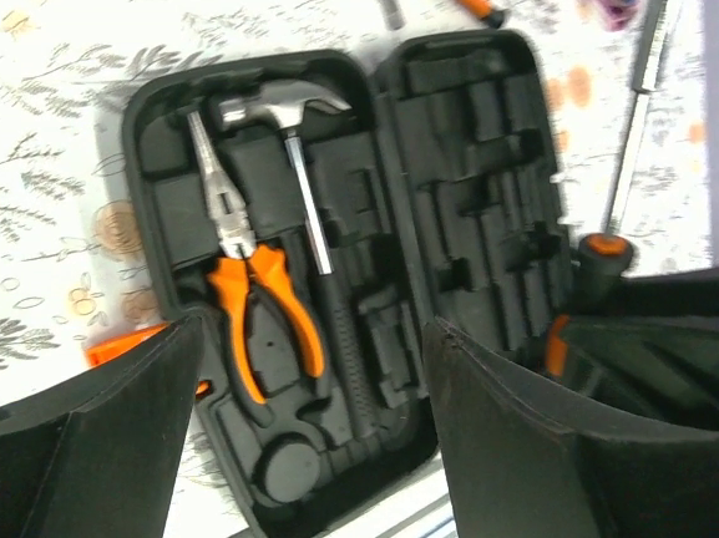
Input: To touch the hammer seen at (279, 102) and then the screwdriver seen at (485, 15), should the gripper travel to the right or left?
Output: right
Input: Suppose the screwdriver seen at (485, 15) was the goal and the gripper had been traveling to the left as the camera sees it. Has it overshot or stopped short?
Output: overshot
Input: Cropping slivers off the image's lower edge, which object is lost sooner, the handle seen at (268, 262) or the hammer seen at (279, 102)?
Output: the handle
